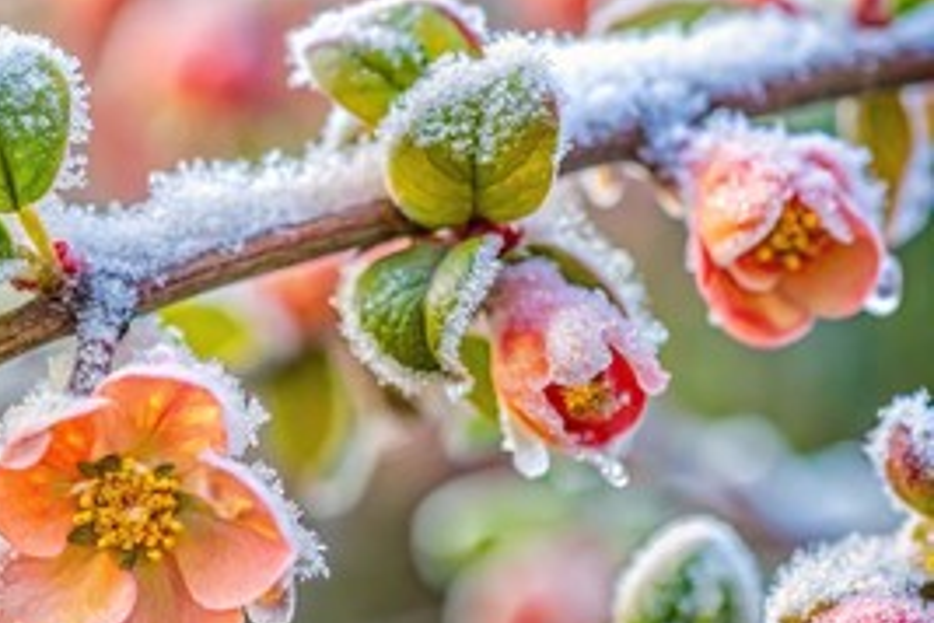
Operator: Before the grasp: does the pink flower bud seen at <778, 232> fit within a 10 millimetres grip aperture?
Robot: no
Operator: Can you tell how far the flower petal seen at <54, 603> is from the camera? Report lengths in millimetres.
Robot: Close to 378 millimetres.
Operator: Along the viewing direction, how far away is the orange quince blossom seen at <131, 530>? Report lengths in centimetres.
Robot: Close to 38.0 centimetres.
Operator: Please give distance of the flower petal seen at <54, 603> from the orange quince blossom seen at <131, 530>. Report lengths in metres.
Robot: Close to 0.011 metres.
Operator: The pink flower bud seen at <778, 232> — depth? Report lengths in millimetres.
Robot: About 426 millimetres.
